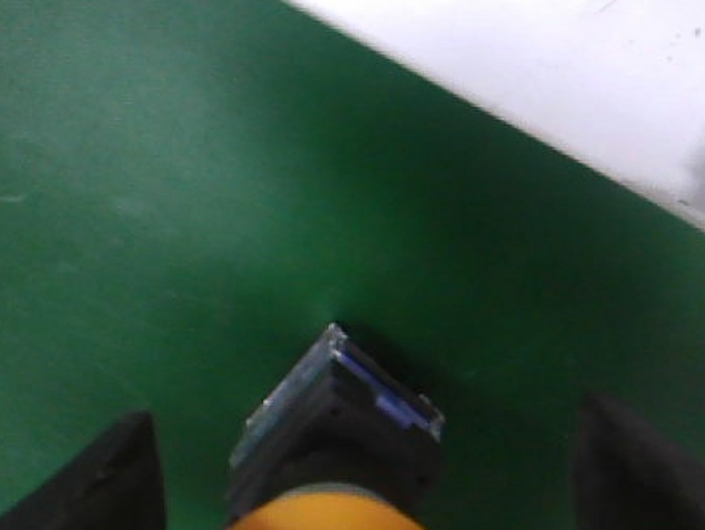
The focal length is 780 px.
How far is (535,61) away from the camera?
23.1cm

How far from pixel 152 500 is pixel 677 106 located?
0.194 metres

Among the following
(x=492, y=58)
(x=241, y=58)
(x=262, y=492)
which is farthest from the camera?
(x=492, y=58)

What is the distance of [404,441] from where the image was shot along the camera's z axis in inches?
5.81

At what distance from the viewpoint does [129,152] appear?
6.57 inches

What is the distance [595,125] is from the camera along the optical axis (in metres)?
0.235

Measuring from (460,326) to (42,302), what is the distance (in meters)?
0.093

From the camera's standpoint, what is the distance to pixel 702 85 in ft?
0.765

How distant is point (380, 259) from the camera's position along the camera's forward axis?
6.80 inches

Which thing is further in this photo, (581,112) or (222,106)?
(581,112)

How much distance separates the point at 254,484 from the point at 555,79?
150 millimetres

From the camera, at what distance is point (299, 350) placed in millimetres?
178

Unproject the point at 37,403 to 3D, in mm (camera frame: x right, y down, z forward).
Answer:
(-71, 31, 180)

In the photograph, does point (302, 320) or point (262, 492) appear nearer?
point (262, 492)

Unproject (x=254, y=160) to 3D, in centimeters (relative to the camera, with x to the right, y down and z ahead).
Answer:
(-2.1, -2.2, 16.7)

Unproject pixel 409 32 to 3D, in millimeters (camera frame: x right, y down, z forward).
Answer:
(17, -68, 229)

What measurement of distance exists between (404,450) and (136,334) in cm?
6.8

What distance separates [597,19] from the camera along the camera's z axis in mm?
229

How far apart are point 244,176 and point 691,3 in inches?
5.80

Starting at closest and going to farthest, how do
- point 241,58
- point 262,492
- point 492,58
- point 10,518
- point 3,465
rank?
1. point 10,518
2. point 262,492
3. point 241,58
4. point 3,465
5. point 492,58

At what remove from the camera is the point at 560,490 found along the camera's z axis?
0.186 m

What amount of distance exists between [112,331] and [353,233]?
0.058 meters
